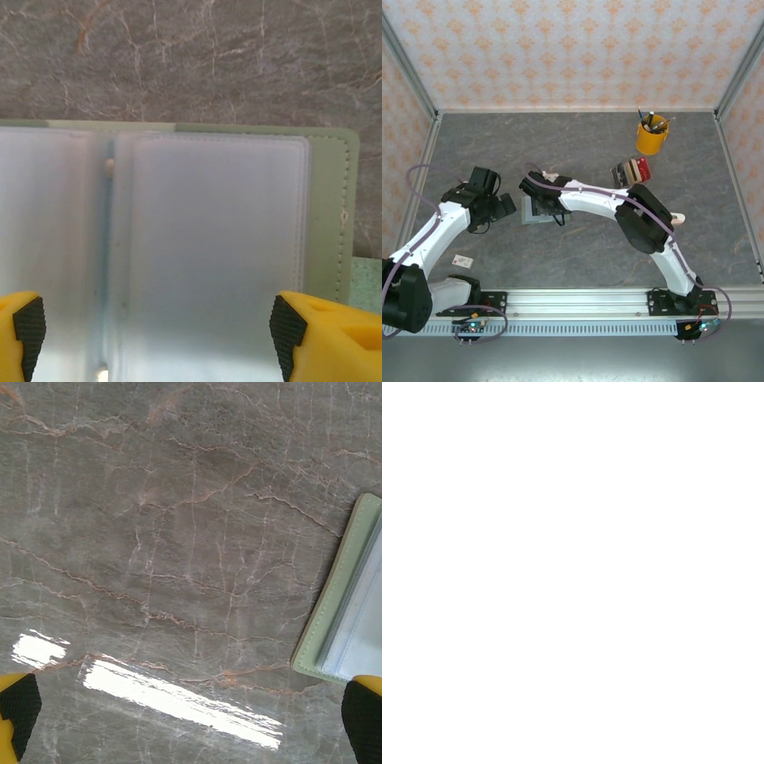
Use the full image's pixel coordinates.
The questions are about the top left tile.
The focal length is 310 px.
What's the lateral misalignment of the open card holder at column 129, row 239 relative to the jaws? Report lengths in centimeters. Digits only. Use signs: + is left.
+0.9

tcp to the open card holder at column 129, row 239 along the approach axis, how far
Report lengths in centimeters. Digits only.
1.8

